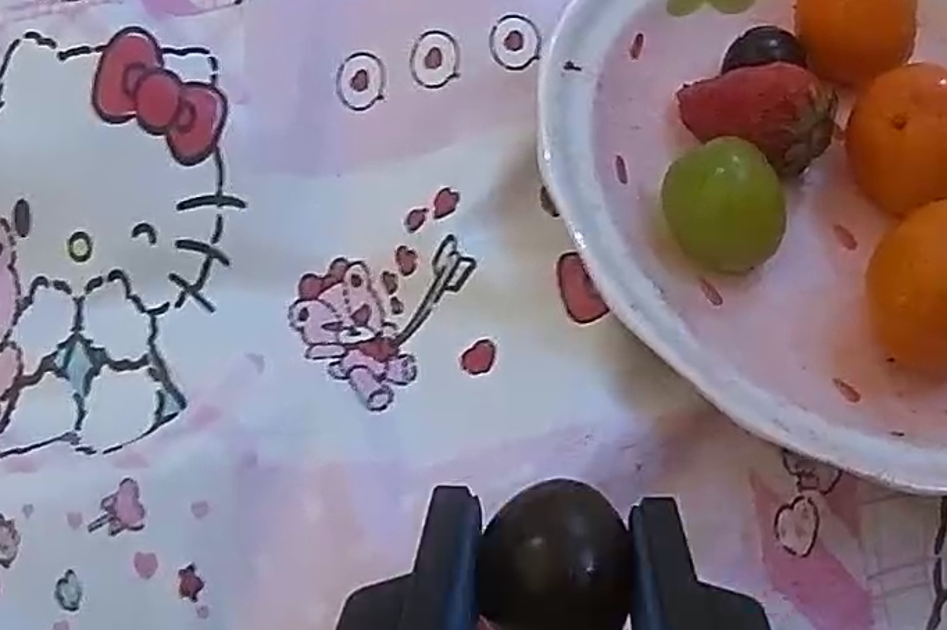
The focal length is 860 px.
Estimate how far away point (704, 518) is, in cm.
18.3
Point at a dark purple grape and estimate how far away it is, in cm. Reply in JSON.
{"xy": [556, 564], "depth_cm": 10.9}
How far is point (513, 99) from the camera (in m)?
0.230
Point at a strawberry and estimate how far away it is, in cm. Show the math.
Position in the image: (779, 106)
Edges: (700, 80), (831, 138)
Span in the image = sqrt((831 - 700)^2 + (138 - 80)^2) = 143 px
Real span ≈ 3.9 cm
Distance from the camera = focal length * real span / span in the image = 860 * 3.9 / 143 = 23.5 cm
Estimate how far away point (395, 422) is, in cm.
18.7
